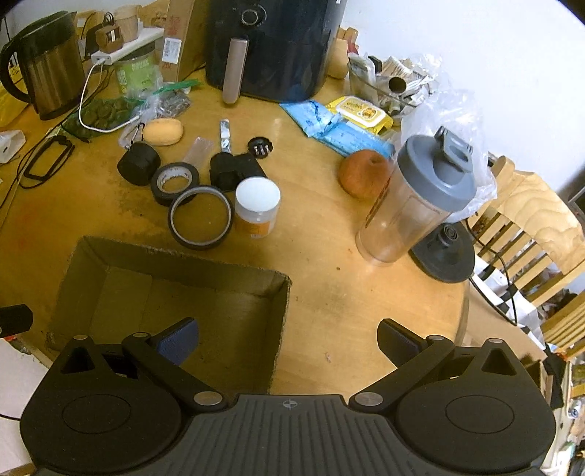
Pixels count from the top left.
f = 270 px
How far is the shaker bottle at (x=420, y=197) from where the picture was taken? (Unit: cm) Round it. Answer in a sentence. The distance from the camera to the shaker bottle at (x=420, y=197) is 24 centimetres.
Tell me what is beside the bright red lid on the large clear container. The container's lid is grey, not red.
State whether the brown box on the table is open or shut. The brown box is open.
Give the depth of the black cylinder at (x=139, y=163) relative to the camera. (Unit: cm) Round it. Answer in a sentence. The distance from the camera to the black cylinder at (x=139, y=163) is 32 centimetres.
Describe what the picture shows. A cluttered wooden table seen from above holds an open box, rolls of tape, a clear container with a grey lid and various small items, with black gripper parts in the foreground.
